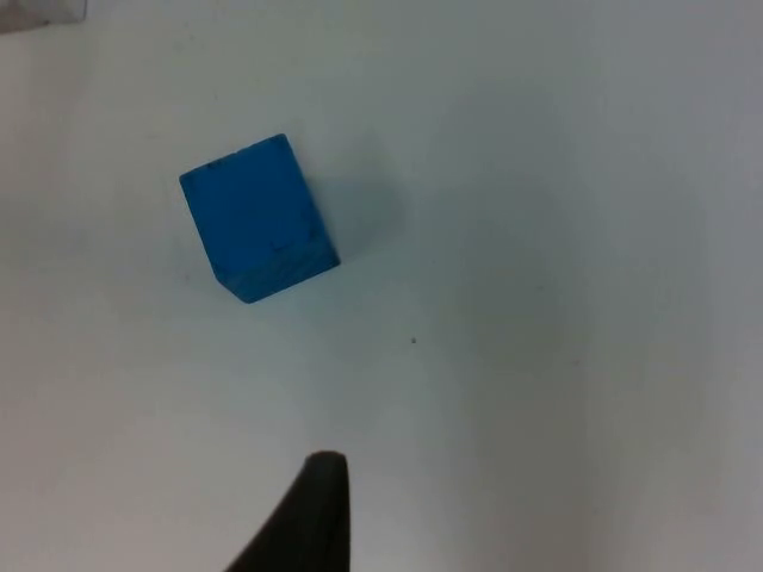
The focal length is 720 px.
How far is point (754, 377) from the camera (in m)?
0.318
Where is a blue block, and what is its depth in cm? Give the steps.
Pixel: (266, 241)
Opposite edges: (229, 156), (285, 287)
Size in the image = √((285 − 229)² + (287 − 156)²) = 142 px
Physical size ≈ 6.4 cm
Distance from the camera = focal length × physical size ÷ size in the image = 720 × 6.4 ÷ 142 = 32.5 cm
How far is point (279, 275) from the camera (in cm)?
32.0
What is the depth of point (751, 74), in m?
0.350
